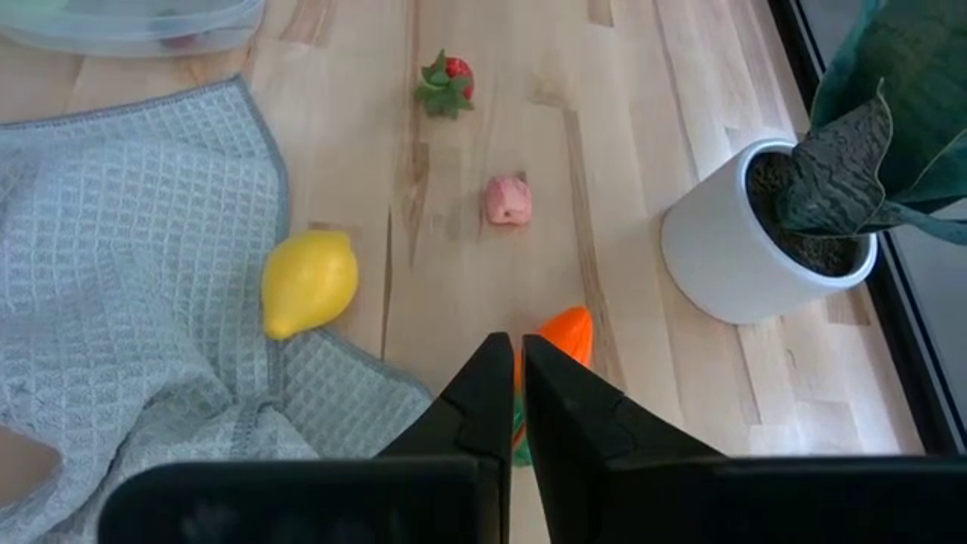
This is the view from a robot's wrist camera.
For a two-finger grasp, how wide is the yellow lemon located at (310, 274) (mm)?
About 42 millimetres.
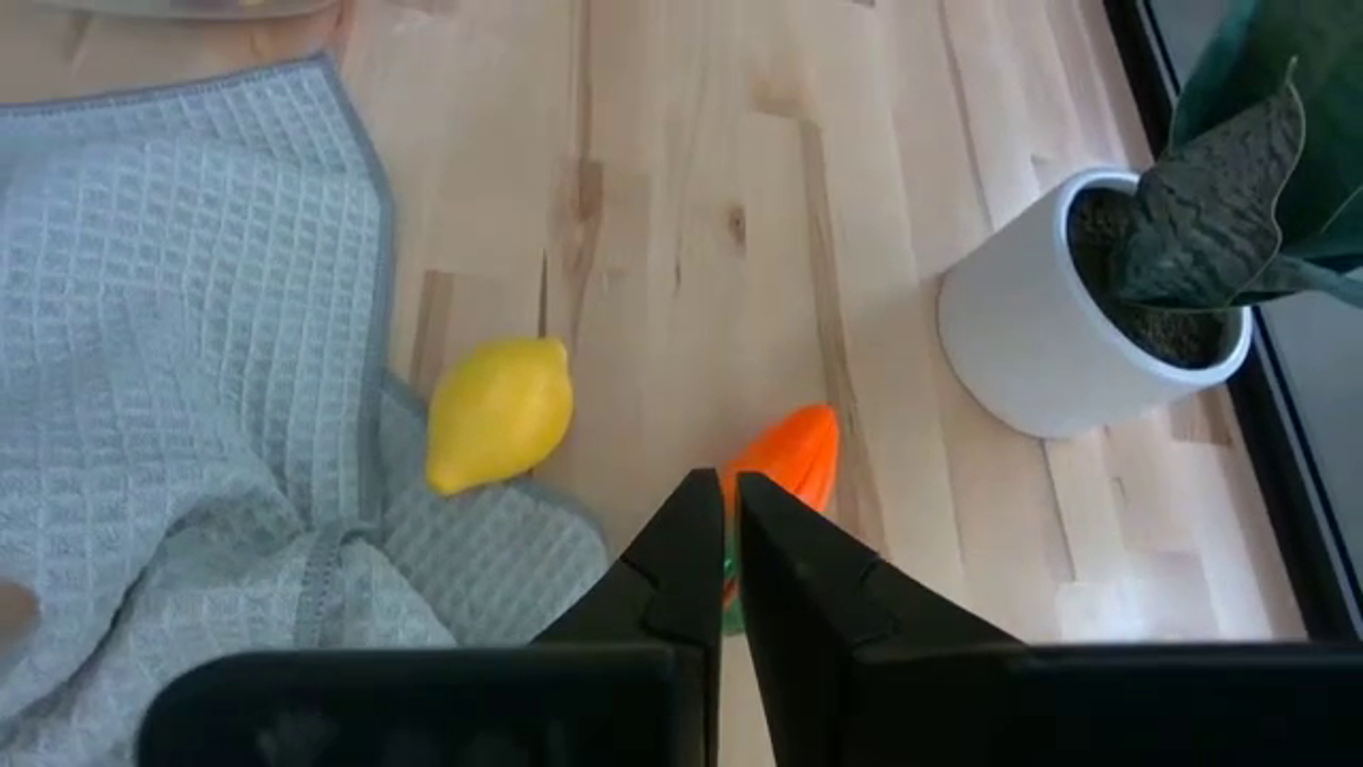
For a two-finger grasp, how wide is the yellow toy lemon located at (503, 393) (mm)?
About 43 millimetres.
